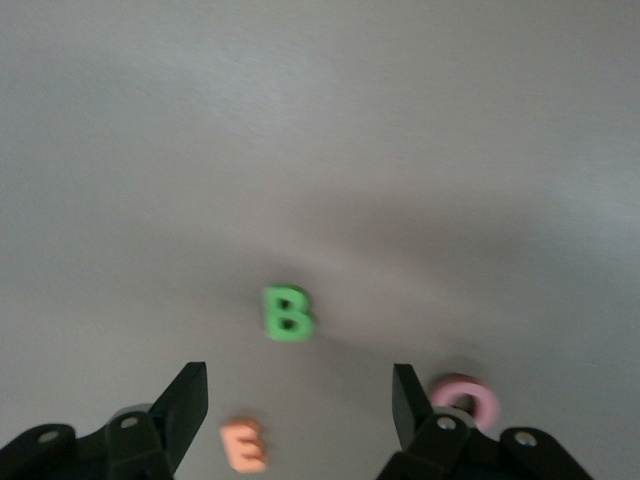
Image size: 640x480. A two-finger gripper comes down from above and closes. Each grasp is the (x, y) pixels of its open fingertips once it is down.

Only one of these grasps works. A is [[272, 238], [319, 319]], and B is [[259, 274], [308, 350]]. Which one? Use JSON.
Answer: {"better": "B", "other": "slips"}

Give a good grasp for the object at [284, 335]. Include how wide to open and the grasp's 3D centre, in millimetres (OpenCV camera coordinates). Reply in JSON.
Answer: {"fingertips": [[273, 252], [303, 365]], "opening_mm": 70, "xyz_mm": [-20, 38, 222]}

